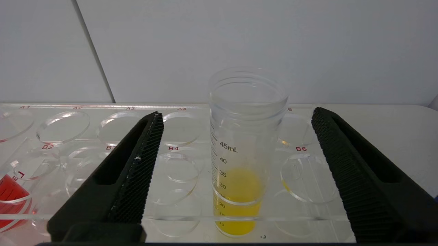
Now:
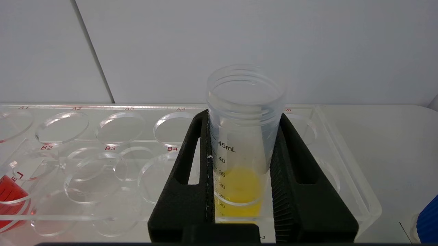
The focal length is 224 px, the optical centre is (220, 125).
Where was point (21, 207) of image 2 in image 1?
[22, 207]
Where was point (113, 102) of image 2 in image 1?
[113, 102]
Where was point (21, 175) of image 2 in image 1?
[22, 175]
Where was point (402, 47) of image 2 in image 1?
[403, 47]
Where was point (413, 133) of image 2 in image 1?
[413, 133]
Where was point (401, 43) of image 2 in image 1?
[402, 43]
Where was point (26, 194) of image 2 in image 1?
[27, 193]
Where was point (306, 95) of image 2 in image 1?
[307, 95]
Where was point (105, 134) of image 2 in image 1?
[106, 133]
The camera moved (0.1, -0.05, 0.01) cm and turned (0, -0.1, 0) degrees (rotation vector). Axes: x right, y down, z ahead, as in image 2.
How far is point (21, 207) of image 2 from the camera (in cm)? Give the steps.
In image 1: (22, 207)
Lens distortion: small
With the camera's turn undone = (22, 207) rotated by (0, 0.1, 0) degrees = (23, 207)
Disparity in x = 23 - 21 = 2 px, too small to triangulate
Depth ~ 13.9 cm
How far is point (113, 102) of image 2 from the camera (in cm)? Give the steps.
In image 1: (113, 102)
Lens distortion: small
With the camera's turn undone = (113, 102) rotated by (0, 0.1, 0) degrees = (113, 102)
Disparity in x = 113 - 113 = 0 px, too small to triangulate
Depth ~ 27.8 cm
